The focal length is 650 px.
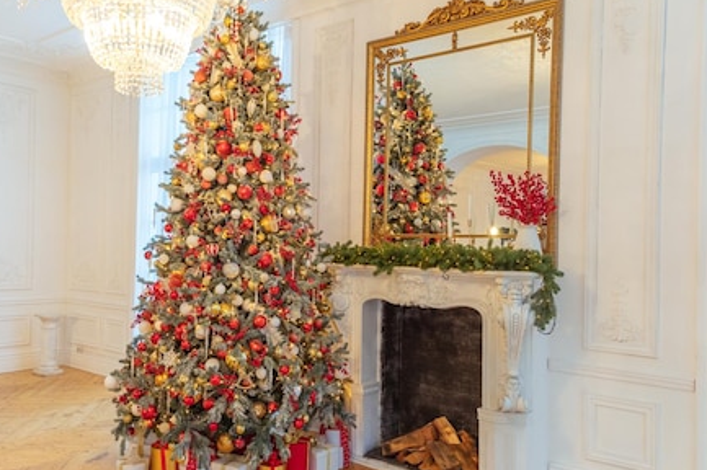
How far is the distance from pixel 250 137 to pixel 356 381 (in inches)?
65.9

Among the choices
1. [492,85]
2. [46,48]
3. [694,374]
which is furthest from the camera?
[46,48]

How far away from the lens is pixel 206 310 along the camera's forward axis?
135 inches

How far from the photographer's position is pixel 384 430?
4282 millimetres

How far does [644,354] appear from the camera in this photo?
3.38 m

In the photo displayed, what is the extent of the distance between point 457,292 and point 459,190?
2.12ft

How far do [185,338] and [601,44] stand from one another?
2.71 metres

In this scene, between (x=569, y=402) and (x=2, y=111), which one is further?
(x=2, y=111)

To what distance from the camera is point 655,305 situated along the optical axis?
3.36 meters

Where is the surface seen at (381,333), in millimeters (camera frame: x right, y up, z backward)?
(175, -647, -4280)

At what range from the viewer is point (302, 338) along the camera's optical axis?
3724mm

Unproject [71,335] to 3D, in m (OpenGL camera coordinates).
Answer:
(-3.04, -1.08, -6.72)

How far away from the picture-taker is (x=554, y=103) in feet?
12.0

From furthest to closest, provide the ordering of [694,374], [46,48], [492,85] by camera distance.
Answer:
[46,48] → [492,85] → [694,374]

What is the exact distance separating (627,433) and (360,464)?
1.55 meters

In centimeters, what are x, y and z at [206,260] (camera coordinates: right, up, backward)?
(-81, -14, -349)

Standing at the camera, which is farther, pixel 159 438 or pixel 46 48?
pixel 46 48

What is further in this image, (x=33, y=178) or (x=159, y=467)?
(x=33, y=178)

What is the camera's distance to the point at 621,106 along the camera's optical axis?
350 cm

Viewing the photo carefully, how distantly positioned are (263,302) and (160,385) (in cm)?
73

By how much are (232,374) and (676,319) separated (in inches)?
88.2

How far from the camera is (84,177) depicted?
6.72 metres

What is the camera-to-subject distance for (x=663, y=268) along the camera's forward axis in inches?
132
